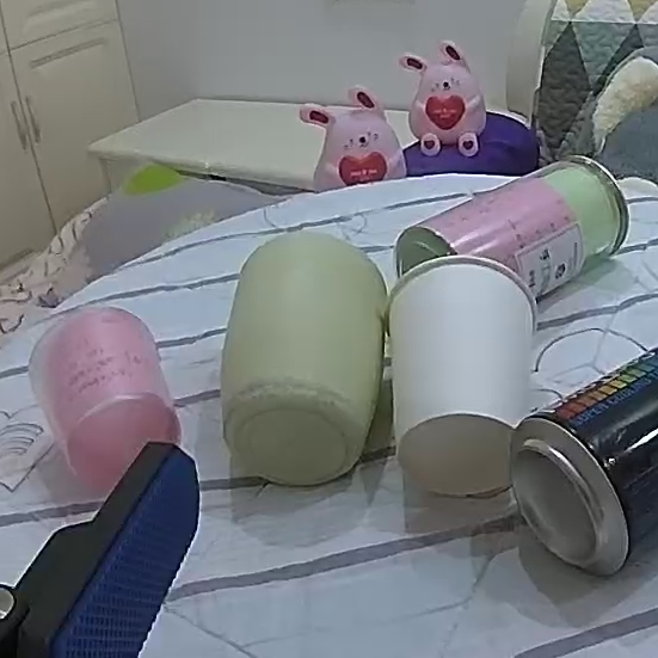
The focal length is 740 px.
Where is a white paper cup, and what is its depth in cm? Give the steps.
Position in the image: (457, 314)
Opposite edges: (462, 257), (462, 494)
Apparent size = 494 - 257 = 237 px
Actual size ~ 10.3 cm
Distance from the camera = focal length * actual size / apparent size = 740 * 10.3 / 237 = 32.2 cm
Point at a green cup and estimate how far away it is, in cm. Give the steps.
Position in the image: (312, 299)
Opposite edges: (224, 353), (382, 364)
Apparent size = sqrt((382 - 224)**2 + (364 - 353)**2) = 158 px
Actual size ~ 6.8 cm
Distance from the camera = focal length * actual size / apparent size = 740 * 6.8 / 158 = 31.8 cm
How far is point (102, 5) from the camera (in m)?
1.884
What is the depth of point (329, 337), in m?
0.303
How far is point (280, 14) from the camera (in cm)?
162.7
